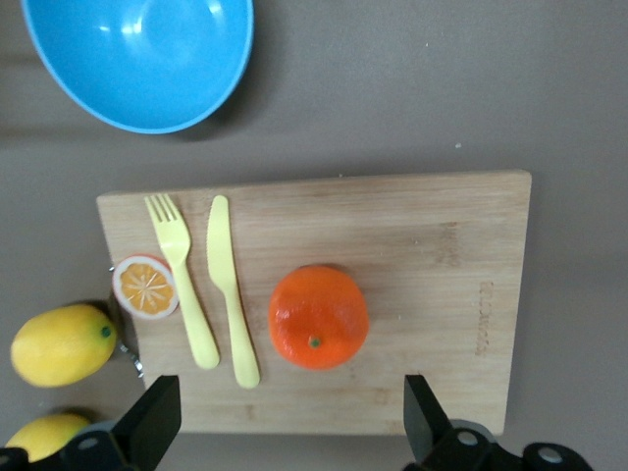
Q1. Confirm or deny: the orange at <317, 309> is wider than 1.7 inches.
A1. Yes

